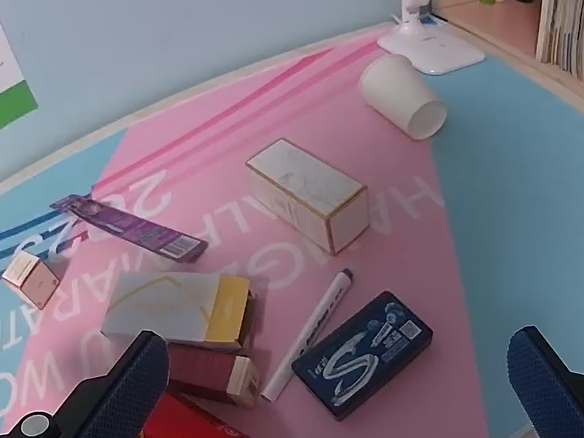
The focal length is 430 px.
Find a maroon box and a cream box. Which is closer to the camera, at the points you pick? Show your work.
Maroon box: pixel (210, 373), depth ~ 27.1 cm
Cream box: pixel (309, 192), depth ~ 35.2 cm
Comparison: 27.1 < 35.2
Closer to the camera: maroon box
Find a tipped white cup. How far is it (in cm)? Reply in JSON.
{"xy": [404, 98], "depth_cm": 43.3}
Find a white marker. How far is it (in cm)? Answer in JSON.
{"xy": [311, 332], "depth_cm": 31.1}
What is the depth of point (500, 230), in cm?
36.3
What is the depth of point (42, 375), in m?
0.30
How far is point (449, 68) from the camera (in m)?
0.56
